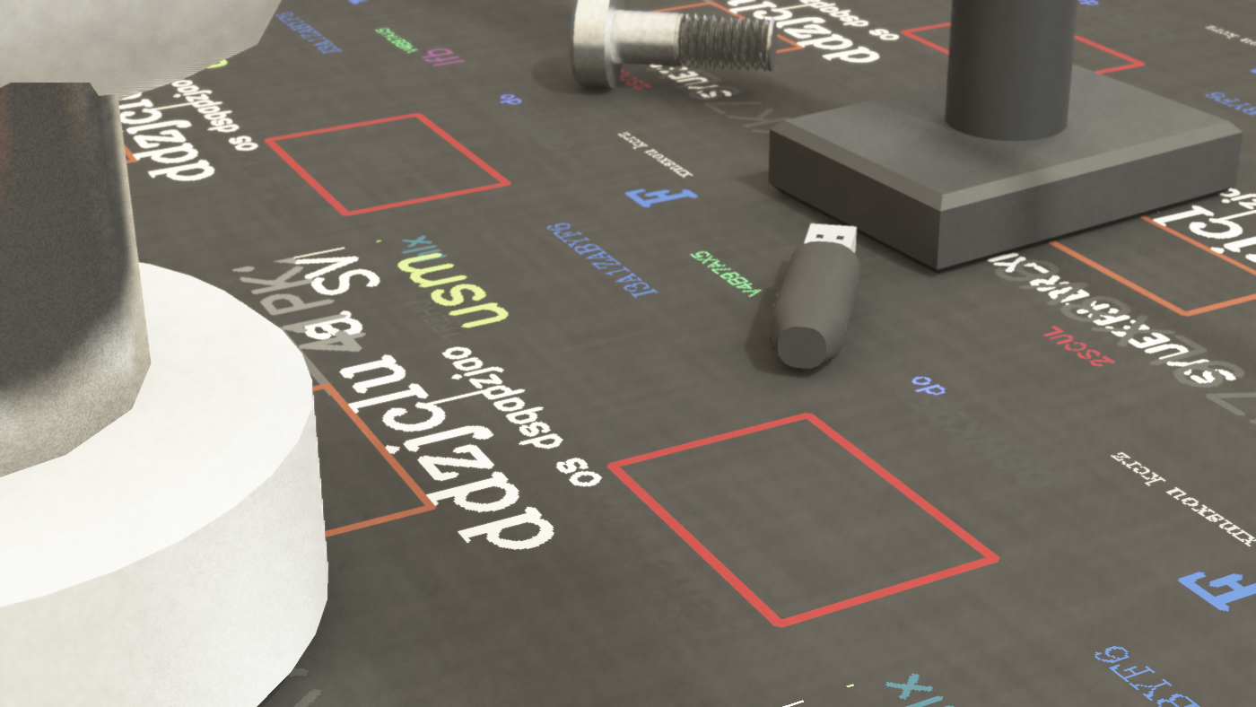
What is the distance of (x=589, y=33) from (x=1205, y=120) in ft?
0.43

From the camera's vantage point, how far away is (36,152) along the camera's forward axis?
0.704ft

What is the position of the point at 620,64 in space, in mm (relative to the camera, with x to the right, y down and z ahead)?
(-2, -65, 458)

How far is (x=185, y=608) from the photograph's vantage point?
8.75 inches

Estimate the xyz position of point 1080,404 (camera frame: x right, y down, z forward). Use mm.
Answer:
(70, 8, 313)

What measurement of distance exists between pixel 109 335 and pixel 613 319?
0.409 feet

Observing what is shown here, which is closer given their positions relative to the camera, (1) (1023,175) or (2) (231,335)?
(2) (231,335)

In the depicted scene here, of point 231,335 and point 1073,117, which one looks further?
point 1073,117

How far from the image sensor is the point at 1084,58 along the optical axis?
0.47 meters

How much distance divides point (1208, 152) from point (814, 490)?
13.7cm

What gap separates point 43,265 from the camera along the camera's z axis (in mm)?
219

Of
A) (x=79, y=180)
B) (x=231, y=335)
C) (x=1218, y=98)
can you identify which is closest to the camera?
(x=79, y=180)

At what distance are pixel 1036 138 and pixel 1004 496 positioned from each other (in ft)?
0.36

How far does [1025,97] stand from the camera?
1.223 feet

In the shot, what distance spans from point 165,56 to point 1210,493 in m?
0.16

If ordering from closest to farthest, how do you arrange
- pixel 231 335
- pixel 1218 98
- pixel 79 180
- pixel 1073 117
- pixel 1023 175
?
1. pixel 79 180
2. pixel 231 335
3. pixel 1023 175
4. pixel 1073 117
5. pixel 1218 98

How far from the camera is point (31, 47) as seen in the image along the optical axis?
206 mm

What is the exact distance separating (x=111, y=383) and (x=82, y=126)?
0.03 m

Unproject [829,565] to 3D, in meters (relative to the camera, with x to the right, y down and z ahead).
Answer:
(0.027, 0.028, 0.272)

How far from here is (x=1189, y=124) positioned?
38.4 cm

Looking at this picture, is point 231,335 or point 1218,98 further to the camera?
point 1218,98

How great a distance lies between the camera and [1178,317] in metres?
0.34

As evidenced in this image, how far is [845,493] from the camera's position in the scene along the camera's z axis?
11.37 inches
